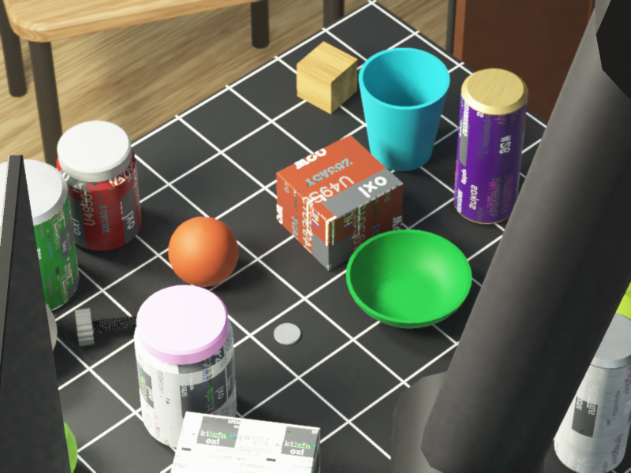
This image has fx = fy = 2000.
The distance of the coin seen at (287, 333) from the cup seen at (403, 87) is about 0.9 ft.
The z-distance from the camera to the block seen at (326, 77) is 5.7 ft.
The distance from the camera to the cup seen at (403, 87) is 5.7 ft.
